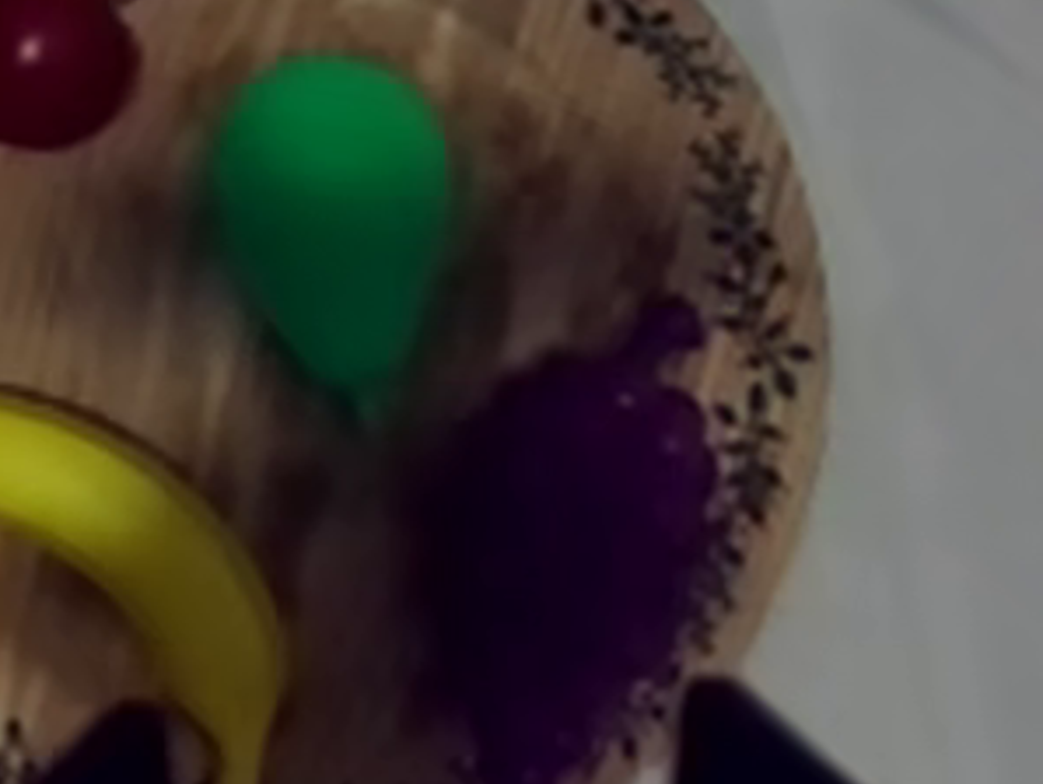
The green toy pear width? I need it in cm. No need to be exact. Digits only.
6
